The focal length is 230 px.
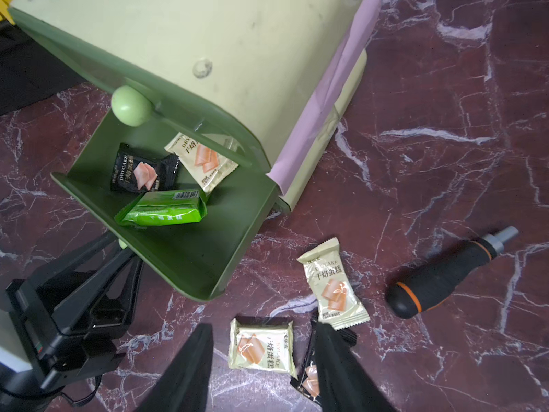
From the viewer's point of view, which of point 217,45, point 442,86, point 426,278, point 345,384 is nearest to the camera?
point 345,384

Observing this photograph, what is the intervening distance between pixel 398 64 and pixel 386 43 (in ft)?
0.12

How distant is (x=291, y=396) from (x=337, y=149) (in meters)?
0.29

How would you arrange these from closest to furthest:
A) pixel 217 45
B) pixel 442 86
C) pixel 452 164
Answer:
pixel 217 45 → pixel 452 164 → pixel 442 86

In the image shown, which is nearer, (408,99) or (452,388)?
(452,388)

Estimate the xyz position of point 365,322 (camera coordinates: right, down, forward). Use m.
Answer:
(0.104, 0.125, 0.276)

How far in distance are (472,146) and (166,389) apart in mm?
381

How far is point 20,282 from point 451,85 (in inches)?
20.58

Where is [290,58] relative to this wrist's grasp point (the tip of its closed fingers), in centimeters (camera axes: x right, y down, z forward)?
(1.2, -11.6, 1.6)

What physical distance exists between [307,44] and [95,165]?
0.26 m

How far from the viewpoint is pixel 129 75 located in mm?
116

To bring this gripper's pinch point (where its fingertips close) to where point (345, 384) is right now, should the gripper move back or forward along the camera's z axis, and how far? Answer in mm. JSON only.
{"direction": "back", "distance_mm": 30}

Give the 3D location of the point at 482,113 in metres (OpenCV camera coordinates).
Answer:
(0.263, -0.110, 0.306)

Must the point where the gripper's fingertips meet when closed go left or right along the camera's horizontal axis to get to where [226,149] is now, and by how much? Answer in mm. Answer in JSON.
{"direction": "left", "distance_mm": 27}

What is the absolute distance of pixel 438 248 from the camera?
11.09 inches

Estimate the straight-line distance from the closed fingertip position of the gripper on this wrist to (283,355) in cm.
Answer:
20.2

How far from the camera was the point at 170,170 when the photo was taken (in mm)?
259

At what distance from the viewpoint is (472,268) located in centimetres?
25.4

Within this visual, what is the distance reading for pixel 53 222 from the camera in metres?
0.36

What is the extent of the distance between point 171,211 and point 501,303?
0.35m

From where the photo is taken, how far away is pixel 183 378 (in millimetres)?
65

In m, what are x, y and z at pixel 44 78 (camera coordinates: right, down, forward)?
(-0.409, -0.211, 0.385)

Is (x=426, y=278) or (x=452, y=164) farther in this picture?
(x=452, y=164)

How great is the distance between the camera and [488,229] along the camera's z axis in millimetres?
279

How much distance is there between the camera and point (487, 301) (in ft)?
0.87

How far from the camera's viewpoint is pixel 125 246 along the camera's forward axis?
203 mm
